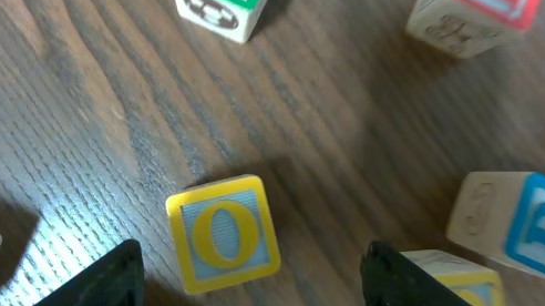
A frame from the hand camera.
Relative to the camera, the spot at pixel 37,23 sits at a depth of 0.131 meters.
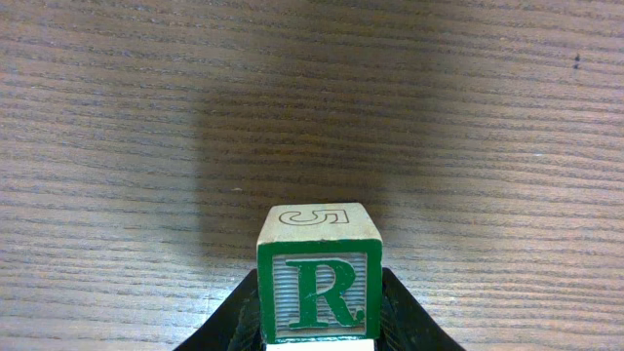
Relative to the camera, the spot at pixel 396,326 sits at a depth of 0.066 meters.
